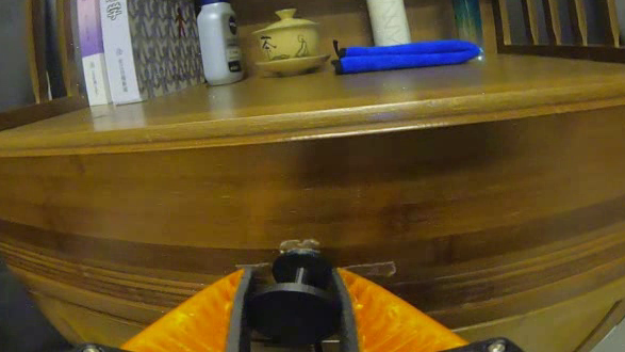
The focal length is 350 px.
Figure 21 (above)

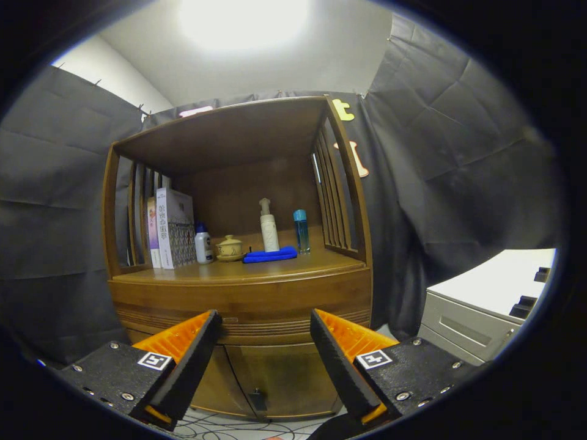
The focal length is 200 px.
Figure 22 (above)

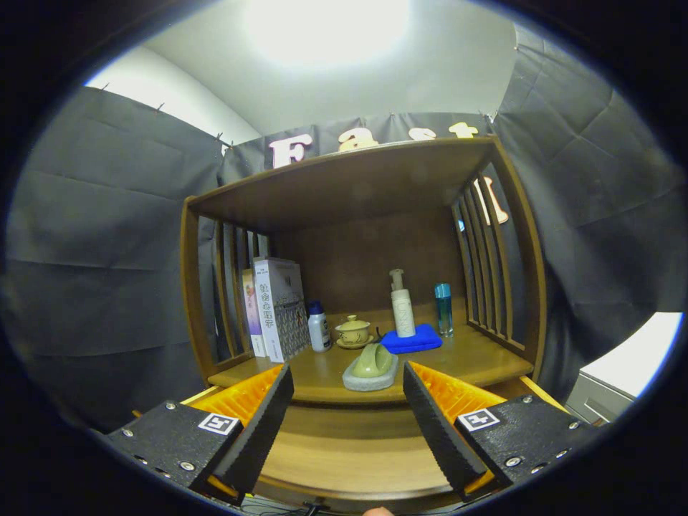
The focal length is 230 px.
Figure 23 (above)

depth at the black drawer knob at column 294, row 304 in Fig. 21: 12.3 cm.
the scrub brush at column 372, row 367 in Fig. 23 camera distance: 29.6 cm.
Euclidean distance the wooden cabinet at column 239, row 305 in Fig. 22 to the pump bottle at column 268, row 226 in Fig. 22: 36.1 cm.
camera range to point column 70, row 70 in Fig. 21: 29.4 cm.
